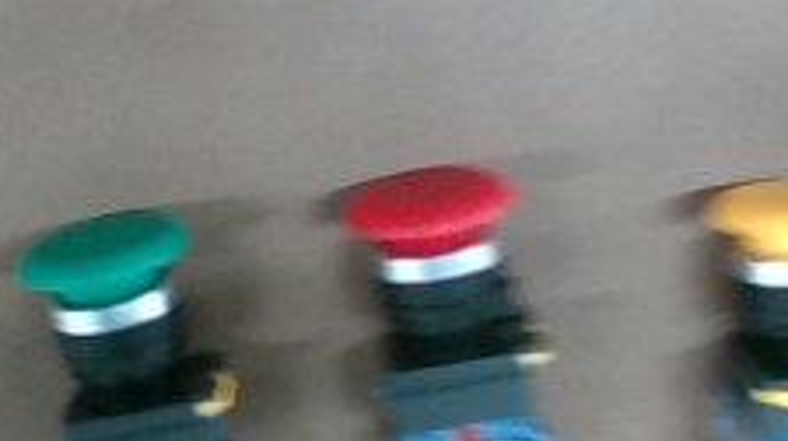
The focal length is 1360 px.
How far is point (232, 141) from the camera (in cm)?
32.2
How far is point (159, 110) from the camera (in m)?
0.321
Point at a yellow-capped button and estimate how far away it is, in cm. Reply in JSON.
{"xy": [775, 218], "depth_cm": 30.6}
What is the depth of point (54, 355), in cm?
32.7
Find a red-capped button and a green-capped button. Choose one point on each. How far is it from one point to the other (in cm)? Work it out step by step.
Red-capped button: at (418, 215), depth ≈ 30.0 cm
Green-capped button: at (99, 260), depth ≈ 29.9 cm
Offset across the image ≈ 7.1 cm
Depth offset = 30.0 - 29.9 = 0.1 cm
Straight-line distance = √(offset across the image² + depth offset²) = √(7.1² + 0.1²) = 7.1 cm
